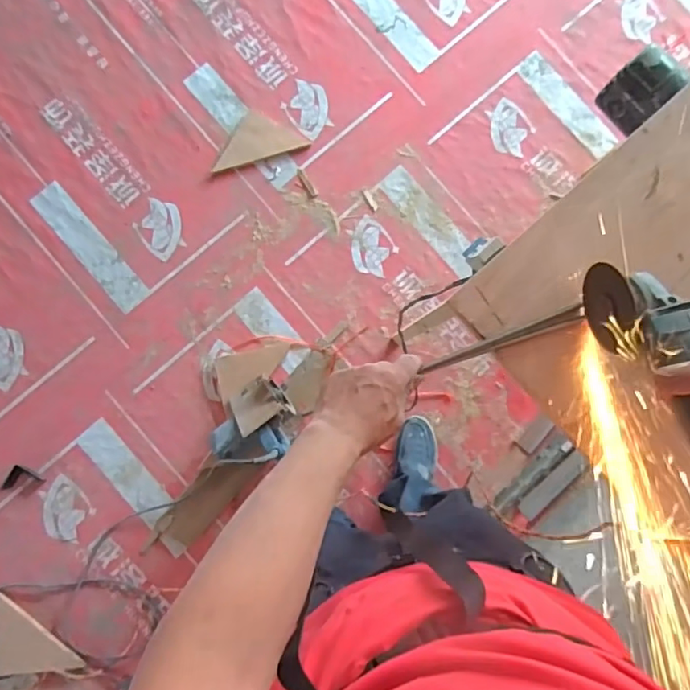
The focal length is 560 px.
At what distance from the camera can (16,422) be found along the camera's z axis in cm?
138.5

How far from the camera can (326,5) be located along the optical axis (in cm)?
145.1

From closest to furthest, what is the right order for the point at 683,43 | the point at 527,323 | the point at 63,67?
the point at 527,323, the point at 63,67, the point at 683,43

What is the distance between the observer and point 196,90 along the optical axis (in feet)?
4.68

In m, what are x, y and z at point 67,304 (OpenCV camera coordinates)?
(-0.683, -0.100, 1.383)

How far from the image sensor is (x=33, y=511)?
1.40m

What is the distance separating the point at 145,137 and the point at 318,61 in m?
0.48

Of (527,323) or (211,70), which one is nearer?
(527,323)

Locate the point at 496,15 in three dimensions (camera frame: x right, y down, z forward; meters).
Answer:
(0.404, -0.877, 1.494)

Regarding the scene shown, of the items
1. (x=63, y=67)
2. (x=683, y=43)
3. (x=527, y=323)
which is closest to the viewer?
(x=527, y=323)

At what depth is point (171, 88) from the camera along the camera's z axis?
1420 mm

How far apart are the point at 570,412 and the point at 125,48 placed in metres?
1.39

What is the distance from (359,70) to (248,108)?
0.989 feet

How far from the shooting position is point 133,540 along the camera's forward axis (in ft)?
4.60

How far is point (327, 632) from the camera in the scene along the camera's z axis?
43.5 cm

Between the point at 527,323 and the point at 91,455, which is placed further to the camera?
the point at 91,455

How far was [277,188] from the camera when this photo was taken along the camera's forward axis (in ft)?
4.73

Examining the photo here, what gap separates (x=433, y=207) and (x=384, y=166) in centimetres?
16.5

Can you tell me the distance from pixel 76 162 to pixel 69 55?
0.26 meters

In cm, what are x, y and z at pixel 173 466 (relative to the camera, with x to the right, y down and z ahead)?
(-43.4, 30.6, 141.9)

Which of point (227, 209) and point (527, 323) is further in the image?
point (227, 209)

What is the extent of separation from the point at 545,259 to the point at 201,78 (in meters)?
1.15

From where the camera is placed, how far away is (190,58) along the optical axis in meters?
1.42
